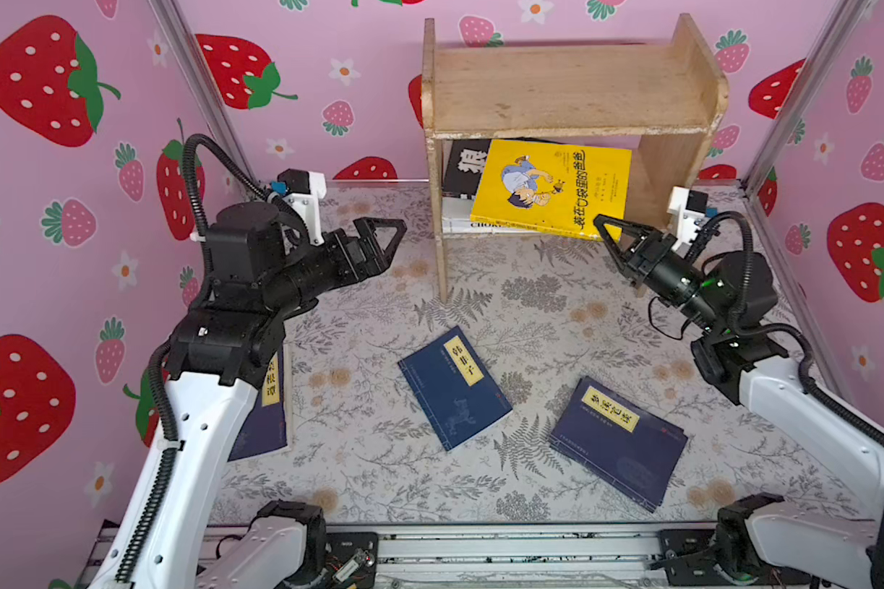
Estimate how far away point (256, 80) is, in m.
1.07
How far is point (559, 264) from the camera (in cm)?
110.1
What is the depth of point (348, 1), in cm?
94.6
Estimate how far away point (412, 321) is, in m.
1.01
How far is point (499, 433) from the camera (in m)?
0.88
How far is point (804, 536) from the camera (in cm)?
56.4
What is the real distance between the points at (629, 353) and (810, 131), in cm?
59.7
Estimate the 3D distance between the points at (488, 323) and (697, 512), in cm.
45.1
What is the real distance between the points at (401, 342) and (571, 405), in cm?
32.7
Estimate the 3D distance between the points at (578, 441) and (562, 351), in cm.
17.0
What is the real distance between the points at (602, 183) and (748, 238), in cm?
22.3
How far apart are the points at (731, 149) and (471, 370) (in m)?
0.80
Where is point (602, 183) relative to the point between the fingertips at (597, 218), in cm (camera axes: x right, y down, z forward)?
1.1, -5.0, 1.7
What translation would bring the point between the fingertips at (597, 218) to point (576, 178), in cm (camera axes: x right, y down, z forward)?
-2.3, -5.9, 3.0
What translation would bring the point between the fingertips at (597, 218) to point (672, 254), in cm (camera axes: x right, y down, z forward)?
8.4, 4.7, -5.2
